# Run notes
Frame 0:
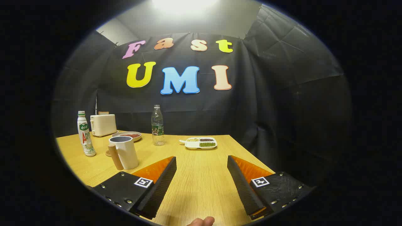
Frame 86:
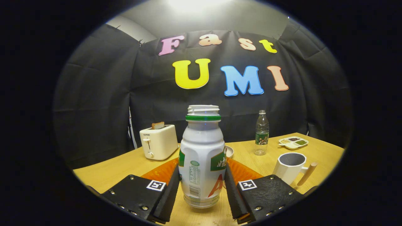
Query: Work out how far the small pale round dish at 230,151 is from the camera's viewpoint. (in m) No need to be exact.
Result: about 0.42 m
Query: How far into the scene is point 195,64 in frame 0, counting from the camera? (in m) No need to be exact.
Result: about 0.86 m
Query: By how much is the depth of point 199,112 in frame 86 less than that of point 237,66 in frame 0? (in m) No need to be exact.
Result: 0.78 m
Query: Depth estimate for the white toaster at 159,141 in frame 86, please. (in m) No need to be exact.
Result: about 0.37 m
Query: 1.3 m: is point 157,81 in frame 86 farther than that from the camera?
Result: no
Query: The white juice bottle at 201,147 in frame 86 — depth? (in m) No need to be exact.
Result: about 0.09 m
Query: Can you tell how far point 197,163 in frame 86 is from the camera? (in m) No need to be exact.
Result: about 0.09 m
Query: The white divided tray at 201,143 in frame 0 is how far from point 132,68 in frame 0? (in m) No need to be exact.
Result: about 1.05 m
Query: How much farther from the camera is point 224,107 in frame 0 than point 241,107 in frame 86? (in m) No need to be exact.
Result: 0.13 m
